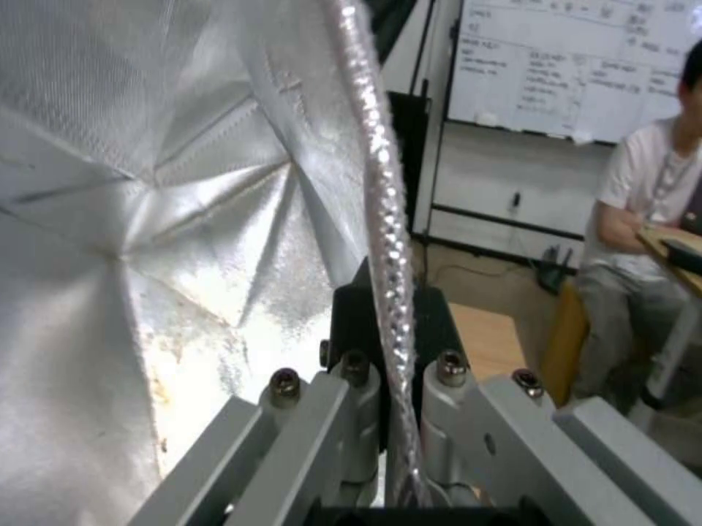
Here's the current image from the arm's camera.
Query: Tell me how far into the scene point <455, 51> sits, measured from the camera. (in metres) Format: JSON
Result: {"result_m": 2.160}
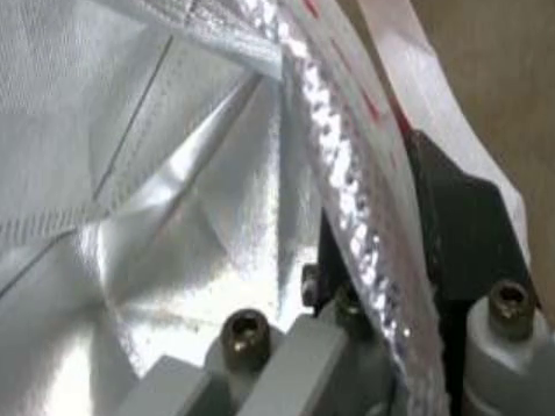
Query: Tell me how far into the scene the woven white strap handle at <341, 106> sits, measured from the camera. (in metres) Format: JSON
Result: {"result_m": 0.089}
